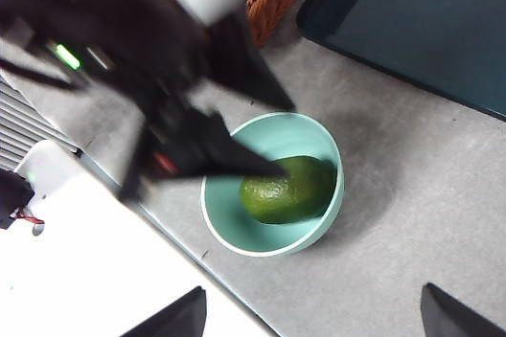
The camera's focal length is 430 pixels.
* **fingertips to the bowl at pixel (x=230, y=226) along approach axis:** 0.216 m
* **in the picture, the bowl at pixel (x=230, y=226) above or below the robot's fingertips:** above
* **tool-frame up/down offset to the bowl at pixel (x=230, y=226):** 0.080 m down
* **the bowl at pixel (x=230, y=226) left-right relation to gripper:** left
